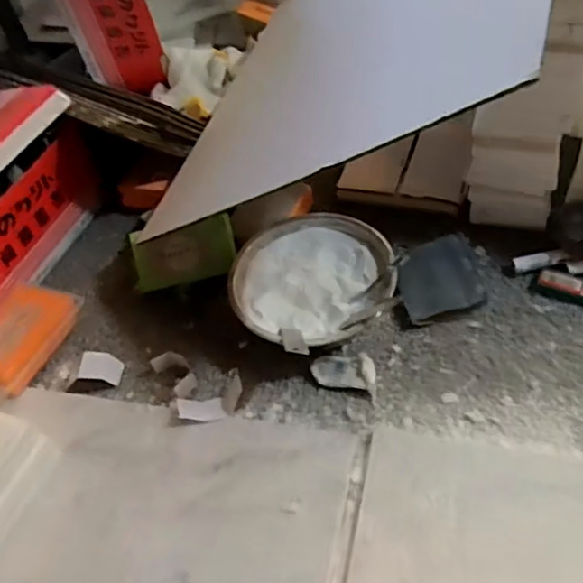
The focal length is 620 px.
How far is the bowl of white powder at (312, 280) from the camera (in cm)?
57.0
